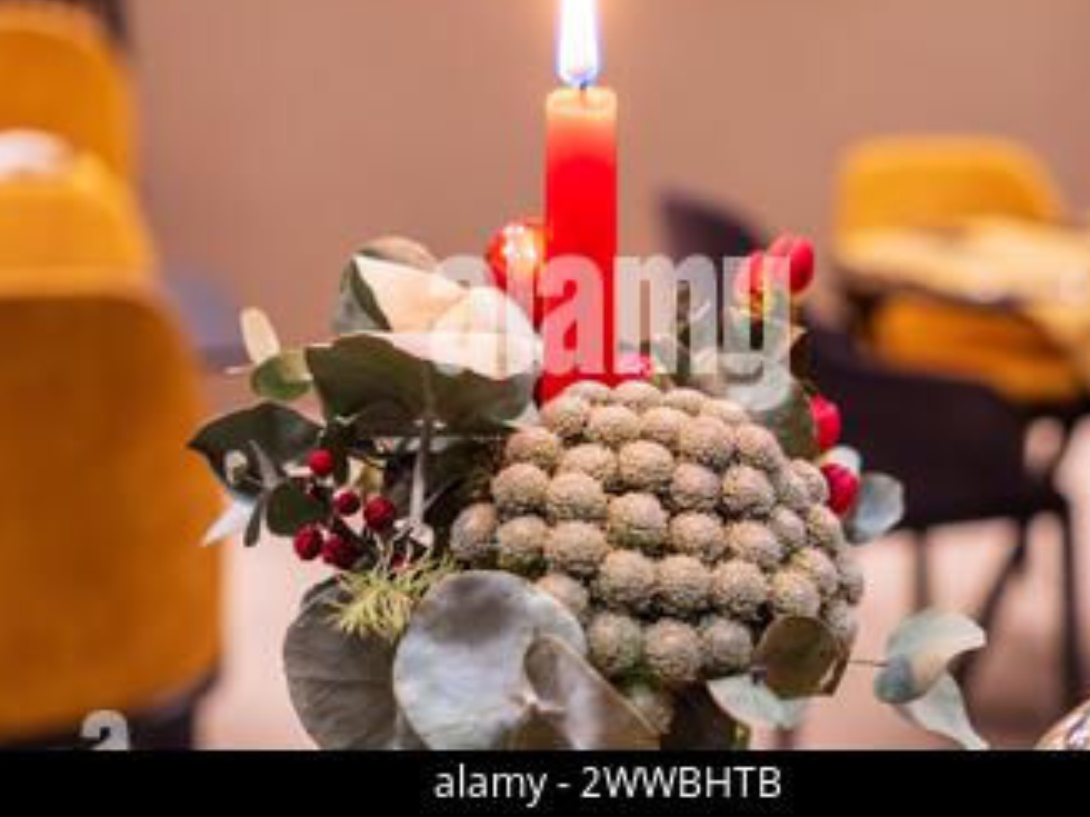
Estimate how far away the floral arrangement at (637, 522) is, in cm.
66.3
